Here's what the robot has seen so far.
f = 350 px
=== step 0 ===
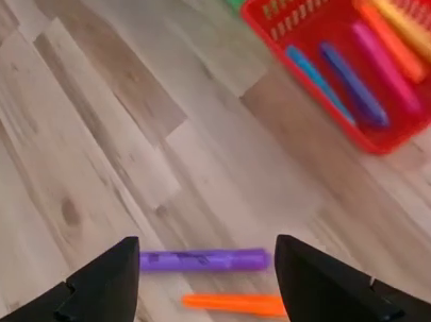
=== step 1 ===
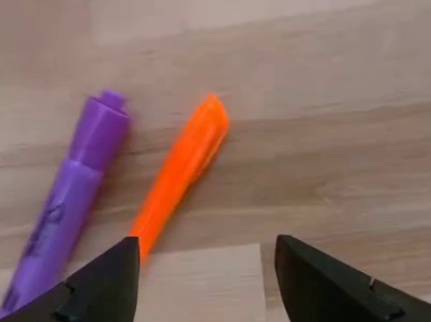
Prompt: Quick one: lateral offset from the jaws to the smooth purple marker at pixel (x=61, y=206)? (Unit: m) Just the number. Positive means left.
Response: 0.058

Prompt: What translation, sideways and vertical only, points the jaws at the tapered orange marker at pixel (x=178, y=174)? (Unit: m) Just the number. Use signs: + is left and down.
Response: 0.011, -0.013

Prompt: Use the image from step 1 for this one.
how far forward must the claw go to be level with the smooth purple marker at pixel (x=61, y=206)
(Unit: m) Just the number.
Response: 0.034

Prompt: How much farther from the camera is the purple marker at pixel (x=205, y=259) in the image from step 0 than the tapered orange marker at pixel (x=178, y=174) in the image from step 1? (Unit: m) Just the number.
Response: 0.139

